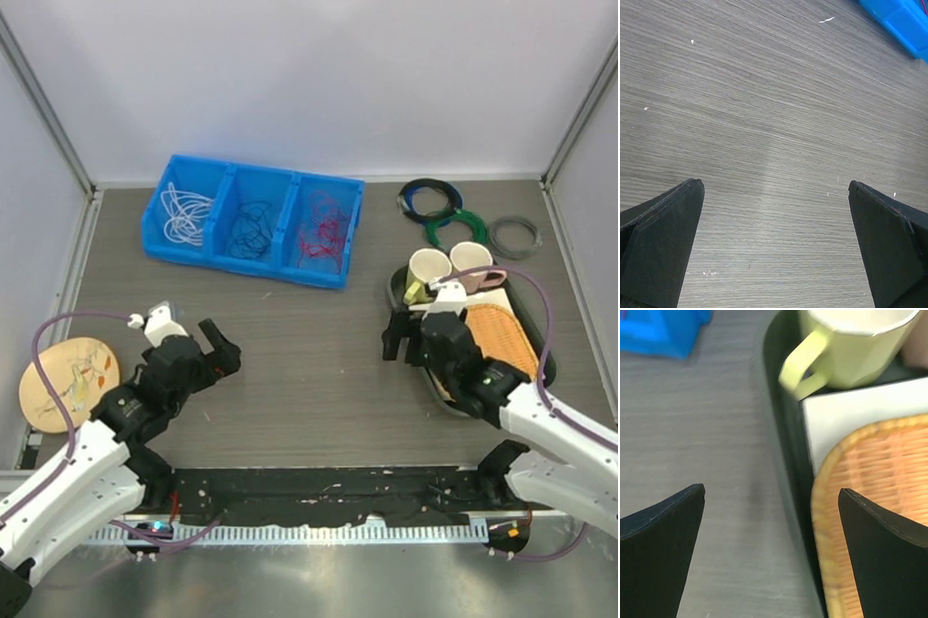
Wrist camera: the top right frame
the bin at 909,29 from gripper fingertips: 273 mm
